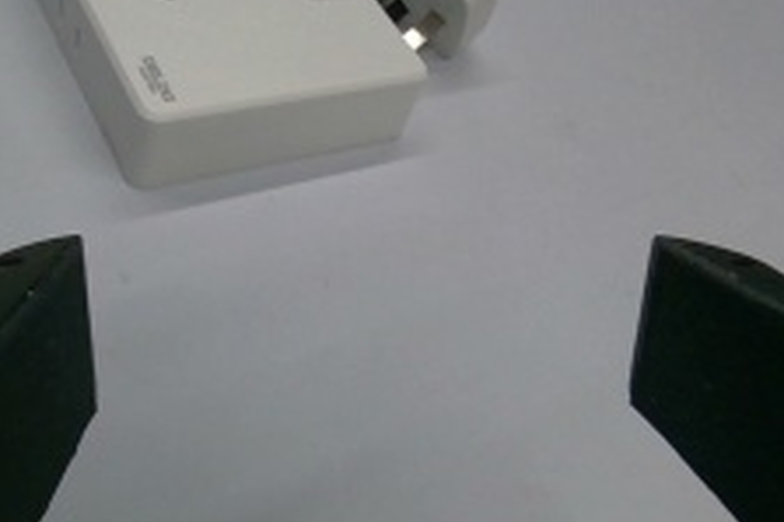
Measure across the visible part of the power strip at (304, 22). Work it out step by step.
Actual size ~ 13.3 cm
Edges: (50, 22), (484, 22)
Size in pixels = 484 - 50 = 434 px
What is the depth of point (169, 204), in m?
0.192
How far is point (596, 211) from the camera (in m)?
0.239
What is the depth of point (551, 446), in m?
0.185
